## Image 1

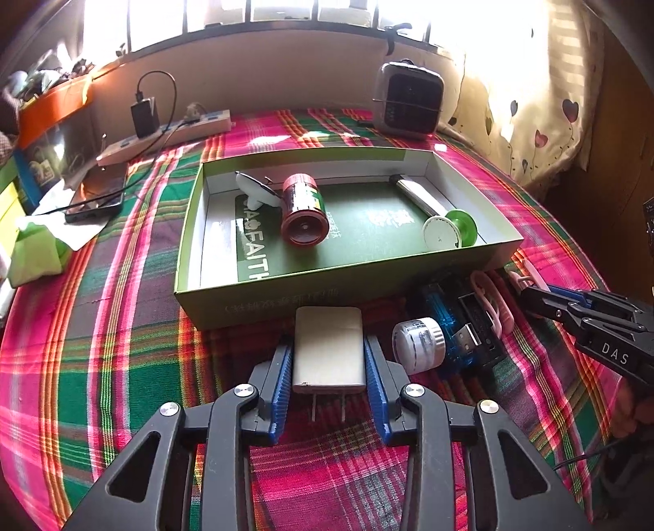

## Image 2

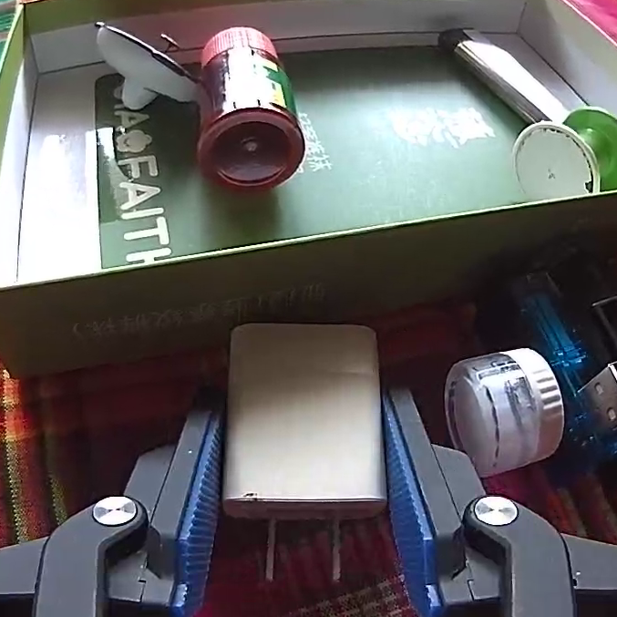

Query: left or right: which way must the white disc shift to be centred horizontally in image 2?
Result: left
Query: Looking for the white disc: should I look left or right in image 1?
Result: right
